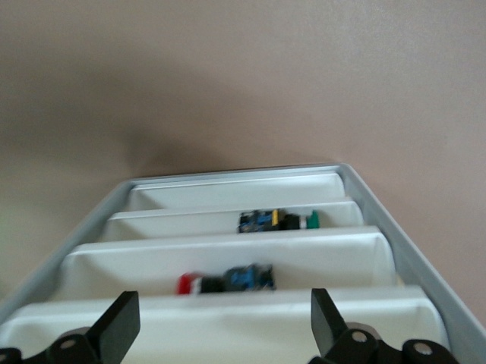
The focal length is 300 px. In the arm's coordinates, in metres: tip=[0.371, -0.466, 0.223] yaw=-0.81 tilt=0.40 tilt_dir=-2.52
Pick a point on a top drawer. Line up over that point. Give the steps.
Top drawer: pixel (228, 321)
Where the gripper would land: (246, 151)
Offset right in the picture ≈ 0.000 m
Offset up in the picture ≈ -0.018 m
Picture right, in the arm's axes = (cos(yaw), sin(yaw)) = (cos(-0.81), sin(-0.81)) = (0.689, -0.724)
Picture up, in the arm's axes = (-sin(yaw), cos(yaw)) = (0.724, 0.689)
Move = offset right * picture right + offset up * picture up = 0.000 * (0.689, -0.724) + (-0.018) * (0.724, 0.689) = (-0.013, -0.012) m
Target = tip + move = (0.371, -0.466) + (-0.013, -0.012) = (0.358, -0.478) m
Length of the move = sqrt((-0.013)^2 + (-0.012)^2) = 0.018 m
Lined up before moving (within 0.02 m)? 0.018 < 0.02, so yes
